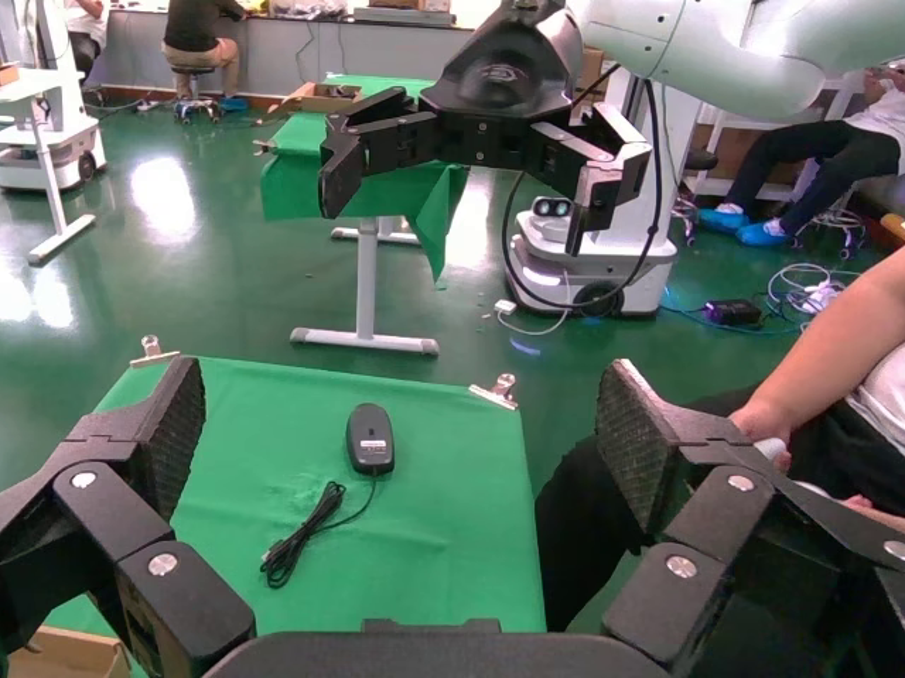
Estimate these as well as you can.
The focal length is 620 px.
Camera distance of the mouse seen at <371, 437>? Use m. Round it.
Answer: About 0.85 m.
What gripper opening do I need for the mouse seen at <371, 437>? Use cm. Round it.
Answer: About 6 cm.
